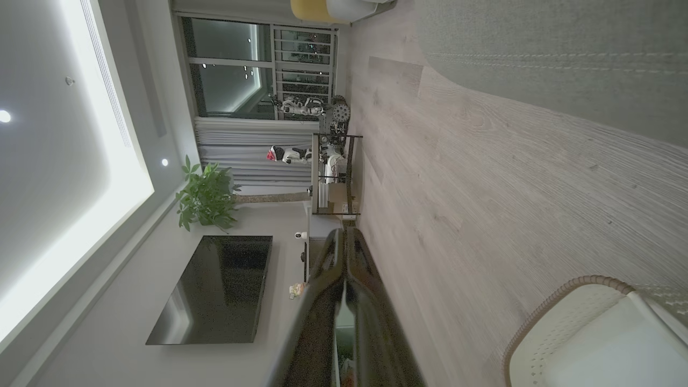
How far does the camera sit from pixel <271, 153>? about 369.1 centimetres
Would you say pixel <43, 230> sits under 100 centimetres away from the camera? no
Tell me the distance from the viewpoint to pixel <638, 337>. about 34.6 centimetres
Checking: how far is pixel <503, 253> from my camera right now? about 68.5 centimetres
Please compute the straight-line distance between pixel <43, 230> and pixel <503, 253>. about 326.3 centimetres
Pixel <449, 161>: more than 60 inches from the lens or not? no
